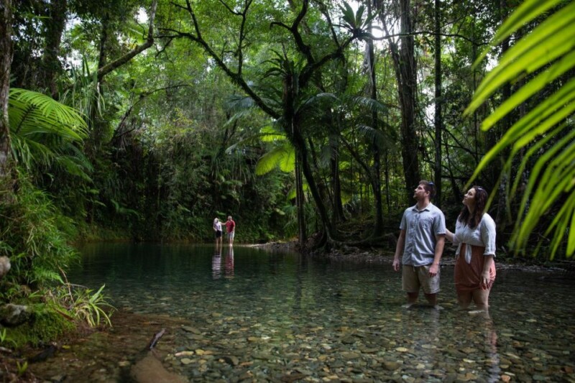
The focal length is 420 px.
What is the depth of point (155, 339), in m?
3.779
